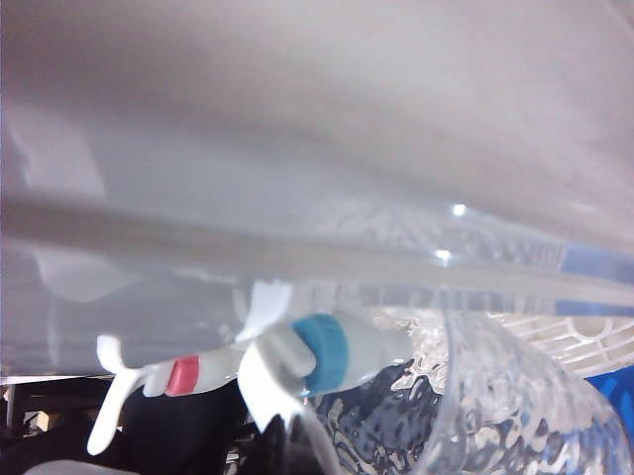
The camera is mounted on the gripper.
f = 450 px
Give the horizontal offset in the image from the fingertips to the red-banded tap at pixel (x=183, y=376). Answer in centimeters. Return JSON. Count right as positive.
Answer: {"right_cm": -5.5}
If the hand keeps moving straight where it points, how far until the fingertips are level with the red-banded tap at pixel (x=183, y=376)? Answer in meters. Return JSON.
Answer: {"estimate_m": 0.076}
